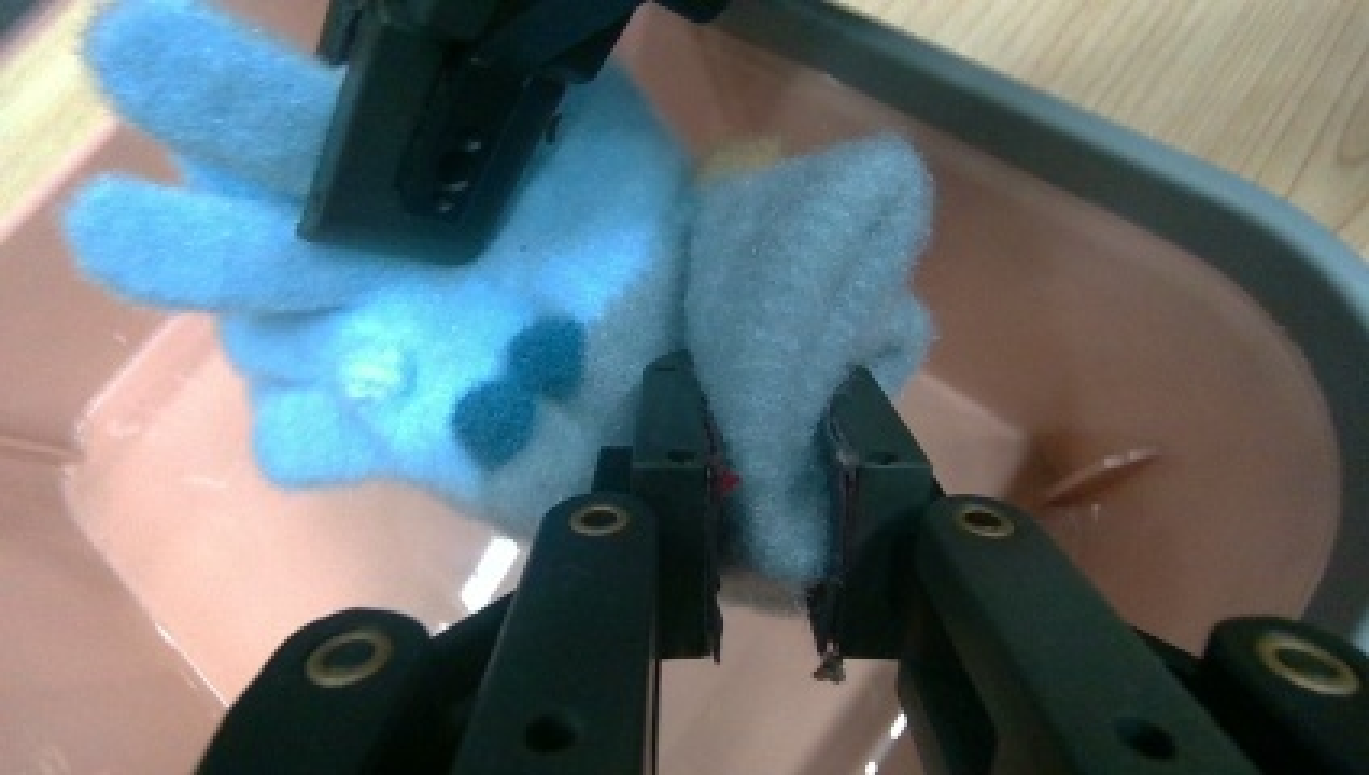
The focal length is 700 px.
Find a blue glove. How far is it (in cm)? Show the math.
Position in the image: (534, 292)
Opposite edges: (78, 192), (913, 377)
Span in pixels = √((913 − 78)² + (377 − 192)²) = 855 px
Actual span ≈ 12.4 cm
Distance = focal length × actual span ÷ span in pixels = 700 × 12.4 ÷ 855 = 10.2 cm
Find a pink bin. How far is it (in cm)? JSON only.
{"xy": [1134, 292], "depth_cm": 11.1}
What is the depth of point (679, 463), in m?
0.073
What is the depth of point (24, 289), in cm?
18.7
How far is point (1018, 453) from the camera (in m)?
0.165
